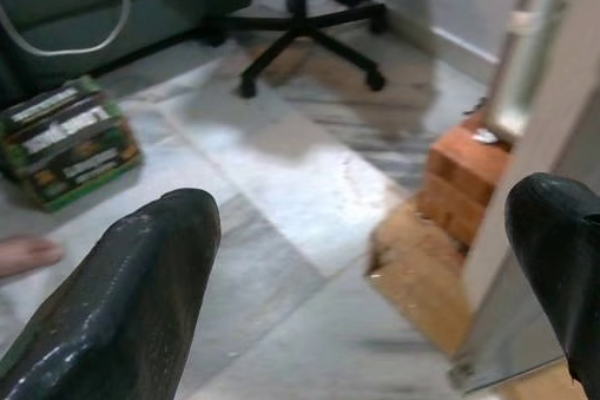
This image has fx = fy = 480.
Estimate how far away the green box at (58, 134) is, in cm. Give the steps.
True size: about 23.0 cm
Opposite edges: (40, 96), (87, 193)
Apparent size = sqrt((87 - 40)^2 + (193 - 96)^2) = 108 px
Distance = focal length * true size / apparent size = 480 * 23.0 / 108 = 102.2 cm
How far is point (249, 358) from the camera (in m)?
0.826
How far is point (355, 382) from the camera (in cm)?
80.2
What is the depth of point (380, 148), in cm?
117.1
